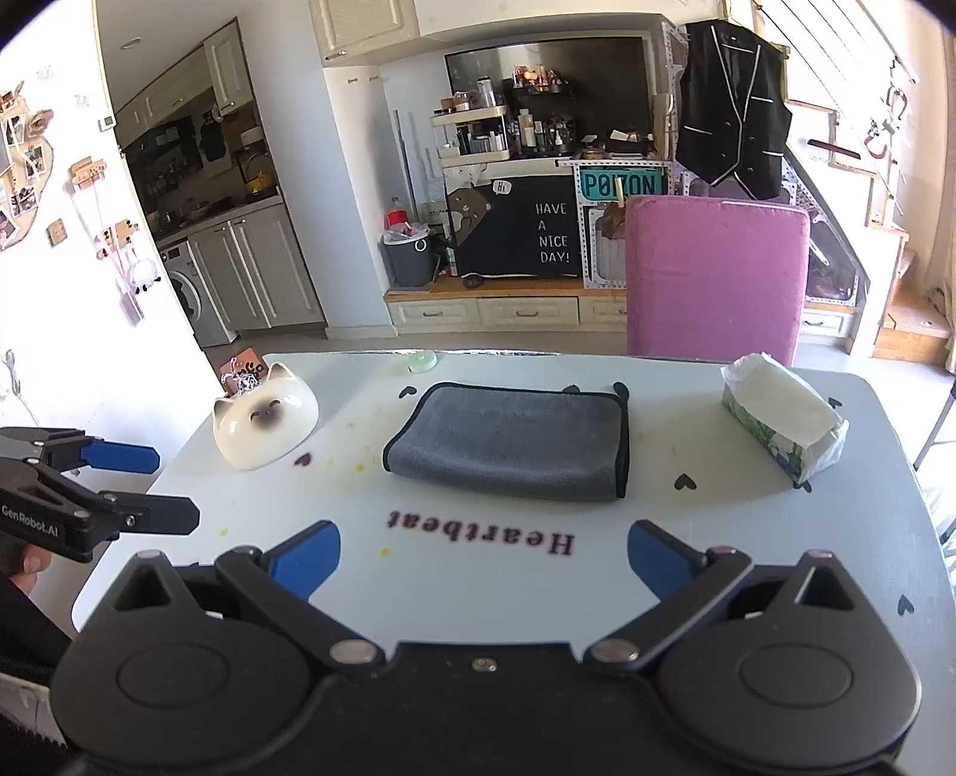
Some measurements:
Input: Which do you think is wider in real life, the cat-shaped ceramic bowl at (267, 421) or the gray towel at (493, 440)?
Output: The gray towel.
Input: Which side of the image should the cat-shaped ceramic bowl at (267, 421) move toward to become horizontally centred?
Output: Right.
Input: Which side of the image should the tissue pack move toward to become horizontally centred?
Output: Left.
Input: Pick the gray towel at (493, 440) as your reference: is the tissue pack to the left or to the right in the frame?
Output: Right.
